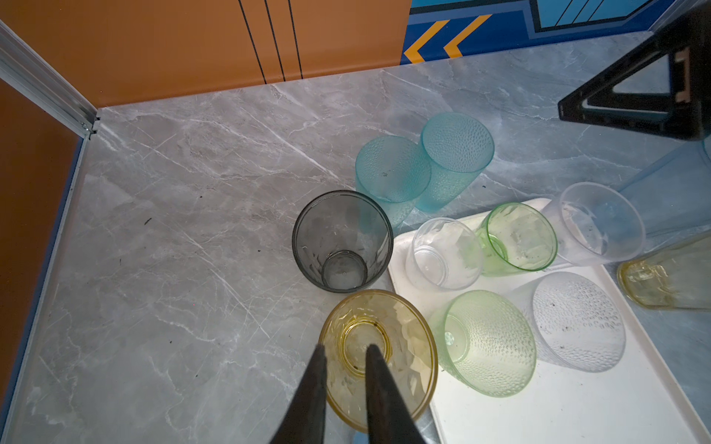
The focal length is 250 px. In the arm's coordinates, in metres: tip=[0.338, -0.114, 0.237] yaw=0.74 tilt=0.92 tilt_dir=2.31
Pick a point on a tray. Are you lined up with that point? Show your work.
Tray: pixel (626, 404)
Going straight down, the gripper lands at: (343, 351)
Error right in the picture ≈ 0.312 m
Error up in the picture ≈ -0.050 m
Picture right, in the arm's axes = (cos(yaw), sin(yaw)) = (cos(0.74), sin(0.74)) = (0.738, 0.674)
Picture up, in the arm's axes = (-sin(yaw), cos(yaw)) = (-0.674, 0.738)
Move = error right * picture right + error up * picture up = 0.312 * (0.738, 0.674) + (-0.050) * (-0.674, 0.738) = (0.264, 0.173) m
New position = tip + move = (0.338, -0.114) + (0.264, 0.173) = (0.602, 0.059) m
Distance to move = sqrt(0.264^2 + 0.173^2) = 0.316 m
Lined up (within 0.02 m)? 0.316 >= 0.02, so no
